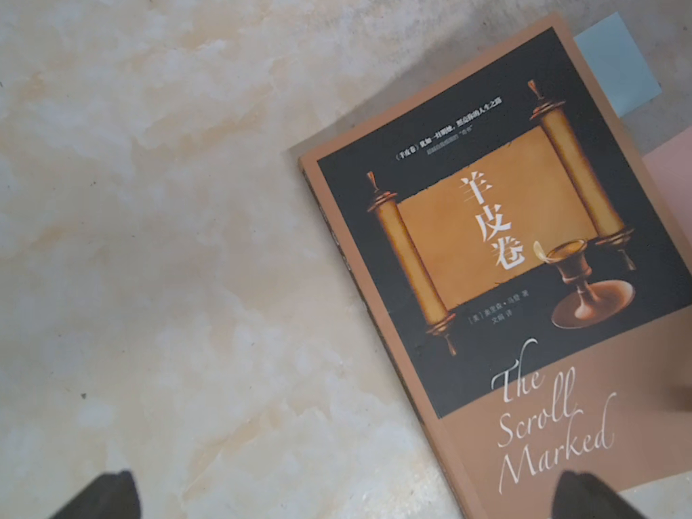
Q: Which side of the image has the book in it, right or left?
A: right
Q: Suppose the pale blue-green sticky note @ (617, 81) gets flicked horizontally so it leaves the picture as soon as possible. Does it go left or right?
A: right
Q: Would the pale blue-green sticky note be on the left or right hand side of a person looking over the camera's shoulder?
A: right
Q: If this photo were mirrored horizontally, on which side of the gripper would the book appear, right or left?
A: left
